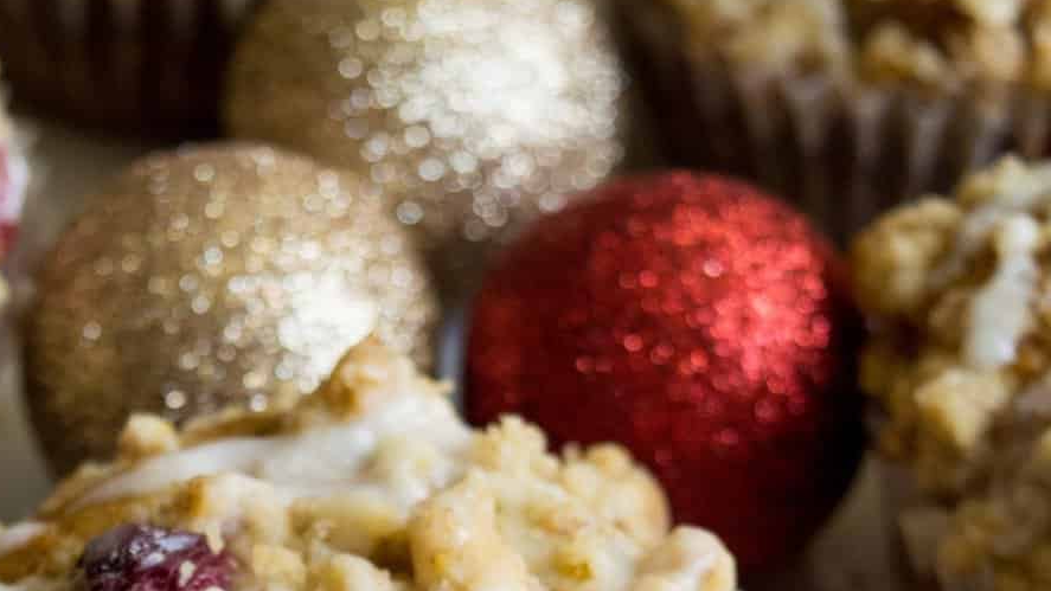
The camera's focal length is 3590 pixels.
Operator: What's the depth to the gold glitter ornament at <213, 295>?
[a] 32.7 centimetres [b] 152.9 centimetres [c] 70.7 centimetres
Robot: a
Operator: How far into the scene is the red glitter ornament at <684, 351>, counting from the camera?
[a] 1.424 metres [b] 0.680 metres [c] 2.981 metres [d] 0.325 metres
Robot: d
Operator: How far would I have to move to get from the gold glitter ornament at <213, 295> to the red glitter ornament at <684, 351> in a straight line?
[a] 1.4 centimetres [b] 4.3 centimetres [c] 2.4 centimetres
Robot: b
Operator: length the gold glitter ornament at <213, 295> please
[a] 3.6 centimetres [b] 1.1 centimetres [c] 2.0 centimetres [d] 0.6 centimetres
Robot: a
